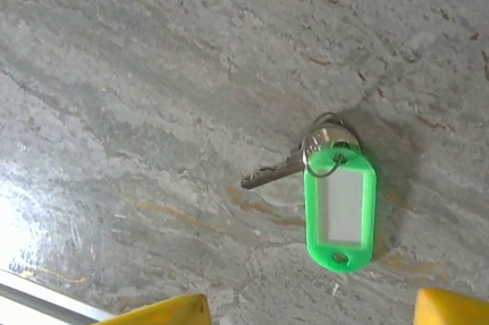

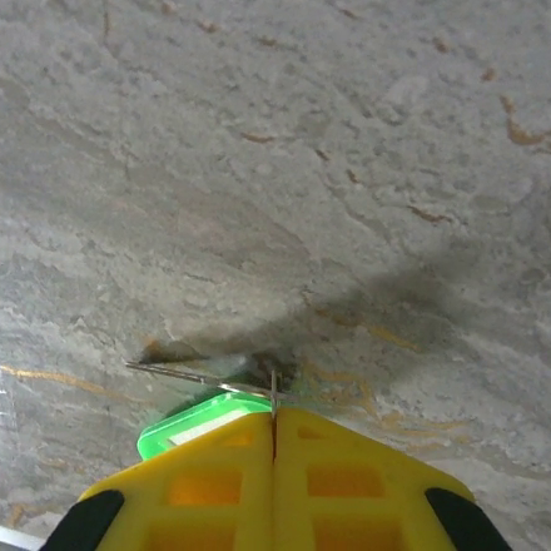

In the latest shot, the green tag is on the left.
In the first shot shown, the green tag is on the right.
